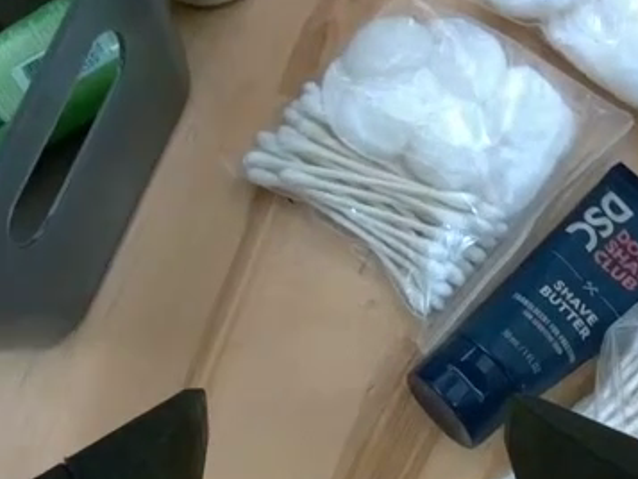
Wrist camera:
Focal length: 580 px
**how far ahead of the gripper tips is the packets seen at [445, 140] along its axis
Tell me briefly.**
3.4 inches from the fingertips.

**In the camera's picture, would you move the gripper up or down to point at the packets seen at [445, 140]? Tell me briefly.**
Up in the wrist-cam view.

**I need the offset from my fingertips to the tube seen at [560, 301] along my own left/right, up/down and forward/back axes. Answer in a sentence.**
I'd say 2.5 inches right, 0.1 inches up and 2.4 inches forward.

**Looking at the image, is the packets seen at [445, 140] situated on the gripper's left or right? Tell me briefly.**
Right, I think.

